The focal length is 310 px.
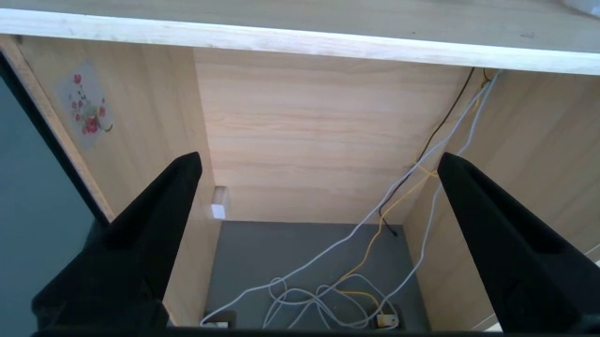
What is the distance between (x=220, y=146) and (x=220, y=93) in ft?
0.672

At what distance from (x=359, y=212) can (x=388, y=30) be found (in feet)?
3.950

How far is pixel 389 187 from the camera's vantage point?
48.96 inches

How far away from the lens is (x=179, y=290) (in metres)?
0.837

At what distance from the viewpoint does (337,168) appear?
45.43 inches

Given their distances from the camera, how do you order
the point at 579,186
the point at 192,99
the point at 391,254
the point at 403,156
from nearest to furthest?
the point at 579,186 < the point at 192,99 < the point at 403,156 < the point at 391,254

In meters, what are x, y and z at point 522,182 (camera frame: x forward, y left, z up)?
(0.791, -0.544, -0.011)

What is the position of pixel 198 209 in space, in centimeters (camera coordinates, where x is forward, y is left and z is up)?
(97.6, 32.3, -9.9)

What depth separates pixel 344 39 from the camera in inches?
6.66

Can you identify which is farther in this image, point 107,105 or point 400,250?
point 400,250

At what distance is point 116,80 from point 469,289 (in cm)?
105.3

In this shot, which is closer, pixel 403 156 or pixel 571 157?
pixel 571 157

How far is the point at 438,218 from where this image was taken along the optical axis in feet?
3.737

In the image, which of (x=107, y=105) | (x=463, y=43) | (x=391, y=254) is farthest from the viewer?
(x=391, y=254)

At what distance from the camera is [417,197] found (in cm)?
128.0

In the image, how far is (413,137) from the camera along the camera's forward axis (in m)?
1.059

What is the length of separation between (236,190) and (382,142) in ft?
1.871

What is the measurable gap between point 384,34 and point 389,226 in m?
1.310

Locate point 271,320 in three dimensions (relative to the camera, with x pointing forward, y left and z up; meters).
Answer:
(1.140, 0.113, -0.515)

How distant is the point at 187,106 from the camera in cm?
80.0

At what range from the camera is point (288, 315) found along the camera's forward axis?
1152 mm

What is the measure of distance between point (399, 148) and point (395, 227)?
0.453m
